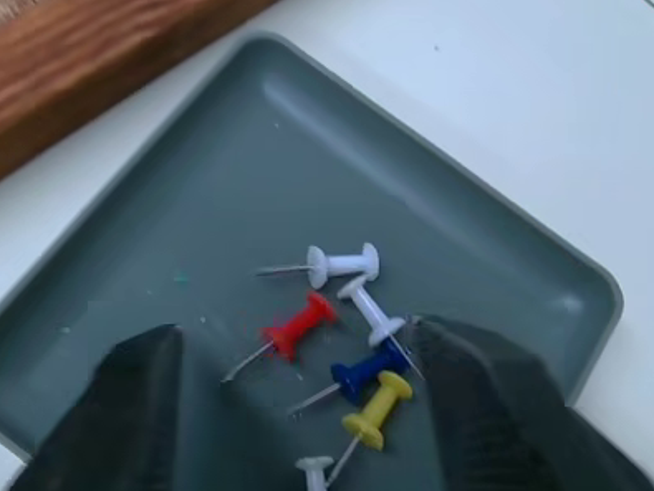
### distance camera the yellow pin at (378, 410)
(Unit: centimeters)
11.9 centimeters

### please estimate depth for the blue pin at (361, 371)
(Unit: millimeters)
121 millimeters

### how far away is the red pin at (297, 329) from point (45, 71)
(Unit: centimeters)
6.6 centimeters

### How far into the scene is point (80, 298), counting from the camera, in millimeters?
111 millimeters

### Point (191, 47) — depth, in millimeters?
134 millimeters

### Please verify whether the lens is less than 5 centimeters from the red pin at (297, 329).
No

